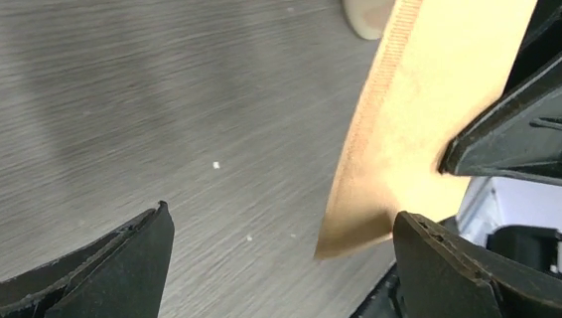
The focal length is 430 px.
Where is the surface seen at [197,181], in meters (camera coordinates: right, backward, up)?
(-0.058, -0.300, -0.016)

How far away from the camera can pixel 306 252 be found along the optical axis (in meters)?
0.38

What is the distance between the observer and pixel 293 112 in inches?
15.09

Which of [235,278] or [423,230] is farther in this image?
[235,278]

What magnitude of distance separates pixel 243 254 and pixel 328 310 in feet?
0.38

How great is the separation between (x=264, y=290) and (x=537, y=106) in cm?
24.4

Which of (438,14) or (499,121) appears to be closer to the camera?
(438,14)

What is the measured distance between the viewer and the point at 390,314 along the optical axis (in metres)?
0.46

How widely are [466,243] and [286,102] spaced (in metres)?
0.28

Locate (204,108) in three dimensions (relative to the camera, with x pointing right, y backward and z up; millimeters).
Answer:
(-55, -311, 36)

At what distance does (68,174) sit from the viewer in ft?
0.78

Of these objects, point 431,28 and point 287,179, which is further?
point 287,179

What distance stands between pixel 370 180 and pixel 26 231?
7.13 inches

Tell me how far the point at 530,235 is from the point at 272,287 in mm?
291

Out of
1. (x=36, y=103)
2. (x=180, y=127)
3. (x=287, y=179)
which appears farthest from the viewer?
(x=287, y=179)

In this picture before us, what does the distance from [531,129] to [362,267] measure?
30.5cm

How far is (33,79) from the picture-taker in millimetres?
231

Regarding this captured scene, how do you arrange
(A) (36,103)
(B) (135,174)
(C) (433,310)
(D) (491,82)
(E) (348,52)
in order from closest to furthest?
(C) (433,310)
(D) (491,82)
(A) (36,103)
(B) (135,174)
(E) (348,52)

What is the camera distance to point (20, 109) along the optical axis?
0.23m

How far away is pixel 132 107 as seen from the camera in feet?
0.89

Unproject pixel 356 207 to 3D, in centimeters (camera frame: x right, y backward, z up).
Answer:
(2.5, -13.8, -1.6)

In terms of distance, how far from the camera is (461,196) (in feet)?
0.55

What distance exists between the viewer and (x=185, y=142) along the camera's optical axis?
296 millimetres
